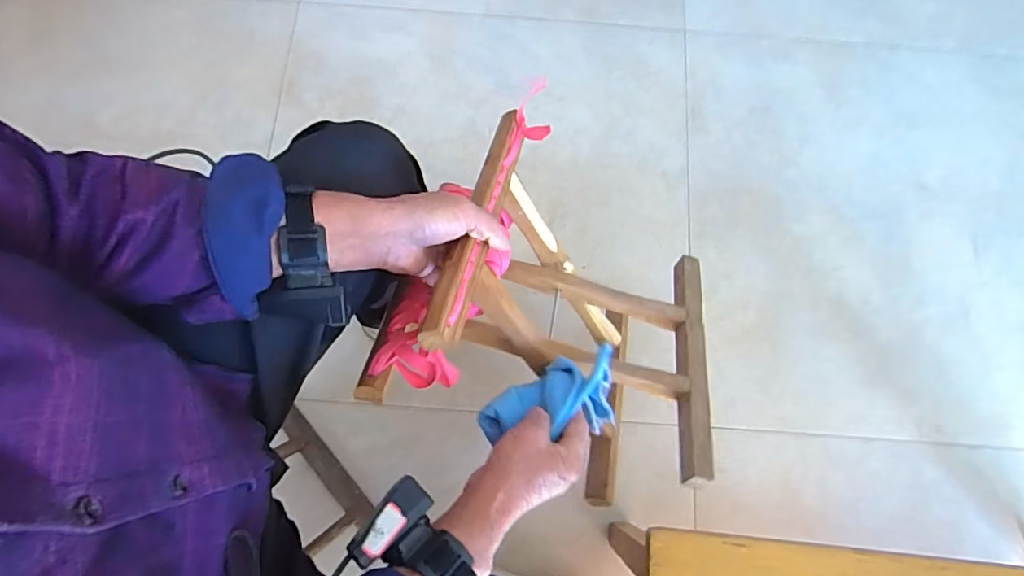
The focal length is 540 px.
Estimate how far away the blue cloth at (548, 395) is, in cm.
53.3
